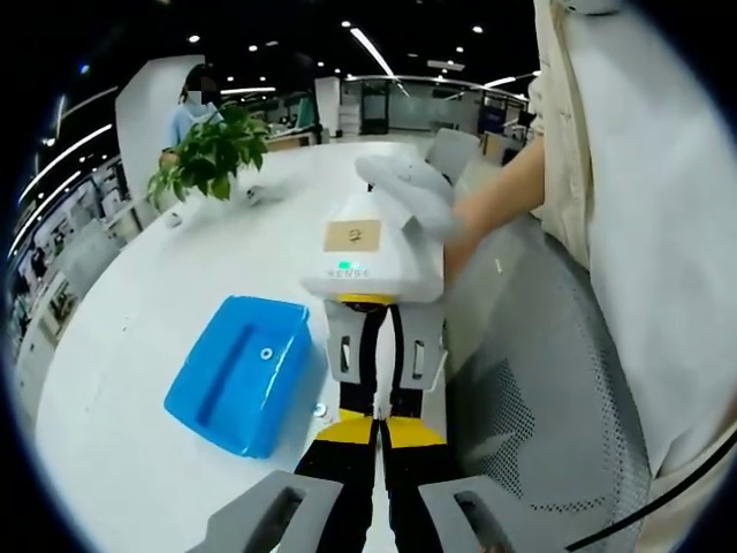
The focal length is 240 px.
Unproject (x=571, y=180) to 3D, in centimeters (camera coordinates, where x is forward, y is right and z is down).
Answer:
(14.3, 16.6, -10.5)

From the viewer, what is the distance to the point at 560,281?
0.196 meters

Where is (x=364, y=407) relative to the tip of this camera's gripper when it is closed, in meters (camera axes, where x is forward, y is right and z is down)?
(0.050, -0.016, 0.019)

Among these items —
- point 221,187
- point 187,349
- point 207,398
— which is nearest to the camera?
point 207,398

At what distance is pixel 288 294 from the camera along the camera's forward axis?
0.347 metres

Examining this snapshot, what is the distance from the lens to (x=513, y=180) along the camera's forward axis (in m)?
0.185

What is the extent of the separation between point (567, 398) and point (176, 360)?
1.556ft

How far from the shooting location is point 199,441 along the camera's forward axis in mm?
180

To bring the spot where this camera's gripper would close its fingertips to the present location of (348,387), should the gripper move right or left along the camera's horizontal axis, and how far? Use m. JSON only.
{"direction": "left", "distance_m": 0.028}

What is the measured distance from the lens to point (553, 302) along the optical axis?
203mm

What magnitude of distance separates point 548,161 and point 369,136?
606.2 centimetres

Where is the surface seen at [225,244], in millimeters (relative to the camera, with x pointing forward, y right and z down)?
(465, -359, -129)

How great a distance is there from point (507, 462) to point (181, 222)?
3.374 feet

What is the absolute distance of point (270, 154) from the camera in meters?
1.323

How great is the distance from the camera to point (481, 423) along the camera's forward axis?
0.766 feet

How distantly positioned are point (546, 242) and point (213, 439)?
1.243ft

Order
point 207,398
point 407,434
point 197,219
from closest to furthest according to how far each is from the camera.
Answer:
point 407,434
point 207,398
point 197,219

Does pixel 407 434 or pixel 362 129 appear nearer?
pixel 407 434

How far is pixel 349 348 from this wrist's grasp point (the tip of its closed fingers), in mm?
64

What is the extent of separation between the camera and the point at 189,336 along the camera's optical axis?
0.283 metres

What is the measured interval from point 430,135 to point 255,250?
612.2 centimetres

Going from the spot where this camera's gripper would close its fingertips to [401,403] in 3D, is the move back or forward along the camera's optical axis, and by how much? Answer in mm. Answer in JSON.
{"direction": "forward", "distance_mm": 42}

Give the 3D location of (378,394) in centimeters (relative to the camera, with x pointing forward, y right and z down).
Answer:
(23.9, -0.3, 9.8)

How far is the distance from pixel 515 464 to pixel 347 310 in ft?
0.700

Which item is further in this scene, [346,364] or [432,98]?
[432,98]

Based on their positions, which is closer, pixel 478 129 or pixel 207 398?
pixel 207 398

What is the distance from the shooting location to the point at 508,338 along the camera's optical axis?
0.258 meters
